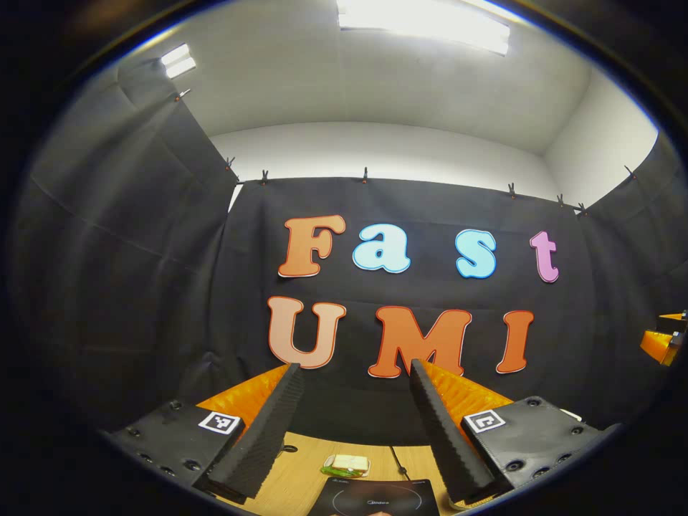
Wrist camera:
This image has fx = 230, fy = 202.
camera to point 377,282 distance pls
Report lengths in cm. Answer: Looks like 88.7 centimetres.
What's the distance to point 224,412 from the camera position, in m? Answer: The depth is 0.073 metres.
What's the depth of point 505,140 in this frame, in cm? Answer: The camera is 198.8 centimetres from point 505,140.
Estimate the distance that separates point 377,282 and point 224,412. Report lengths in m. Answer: I get 0.835 metres.
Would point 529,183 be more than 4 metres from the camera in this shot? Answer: no
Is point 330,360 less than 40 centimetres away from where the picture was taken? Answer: no
